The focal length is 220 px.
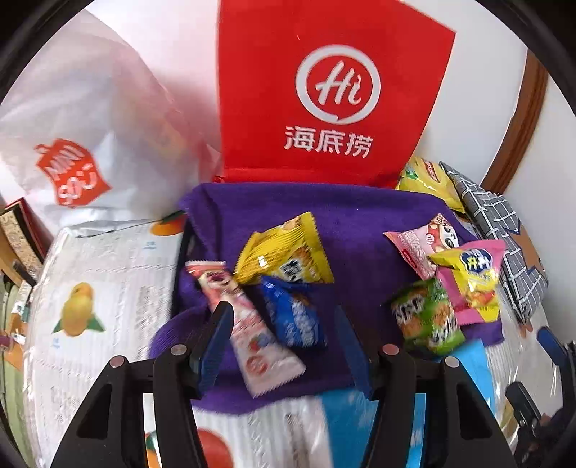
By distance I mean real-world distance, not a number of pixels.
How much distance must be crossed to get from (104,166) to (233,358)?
20.3 centimetres

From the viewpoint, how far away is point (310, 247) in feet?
0.555

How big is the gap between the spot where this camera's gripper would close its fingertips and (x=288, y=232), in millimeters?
56

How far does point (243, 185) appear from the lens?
23.2 centimetres

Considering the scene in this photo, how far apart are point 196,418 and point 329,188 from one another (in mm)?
264

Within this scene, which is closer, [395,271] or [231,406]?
[231,406]

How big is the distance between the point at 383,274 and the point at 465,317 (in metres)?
0.108

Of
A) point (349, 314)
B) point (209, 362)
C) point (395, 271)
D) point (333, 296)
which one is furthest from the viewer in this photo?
point (395, 271)

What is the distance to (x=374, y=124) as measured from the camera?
0.191 m

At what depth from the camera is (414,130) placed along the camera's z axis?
193mm

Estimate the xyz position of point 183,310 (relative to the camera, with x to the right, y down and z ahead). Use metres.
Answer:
(-0.075, 0.046, 0.149)

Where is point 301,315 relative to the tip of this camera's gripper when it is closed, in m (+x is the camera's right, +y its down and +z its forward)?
(0.012, 0.012, 0.021)

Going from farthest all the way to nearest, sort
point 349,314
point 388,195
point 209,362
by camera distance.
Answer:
point 388,195 > point 349,314 > point 209,362

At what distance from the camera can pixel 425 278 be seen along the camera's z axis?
19.7 cm

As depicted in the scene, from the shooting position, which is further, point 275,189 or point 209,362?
point 275,189

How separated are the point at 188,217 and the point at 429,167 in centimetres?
38.8

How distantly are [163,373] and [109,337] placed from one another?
155mm

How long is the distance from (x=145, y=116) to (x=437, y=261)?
0.315 m

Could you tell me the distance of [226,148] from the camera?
20.7 cm

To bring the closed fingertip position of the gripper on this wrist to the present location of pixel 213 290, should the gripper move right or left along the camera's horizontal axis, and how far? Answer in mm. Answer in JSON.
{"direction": "left", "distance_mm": 54}

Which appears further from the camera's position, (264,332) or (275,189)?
(275,189)

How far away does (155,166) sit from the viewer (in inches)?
7.02

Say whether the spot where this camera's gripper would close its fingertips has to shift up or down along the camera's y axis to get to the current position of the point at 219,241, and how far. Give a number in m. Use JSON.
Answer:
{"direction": "up", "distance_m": 0.044}

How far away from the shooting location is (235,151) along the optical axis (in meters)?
0.211

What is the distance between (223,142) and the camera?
0.200m

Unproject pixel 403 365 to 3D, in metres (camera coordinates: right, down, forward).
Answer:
(0.043, 0.041, 0.063)

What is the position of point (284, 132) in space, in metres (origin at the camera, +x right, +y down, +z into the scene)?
(0.000, -0.118, 0.198)
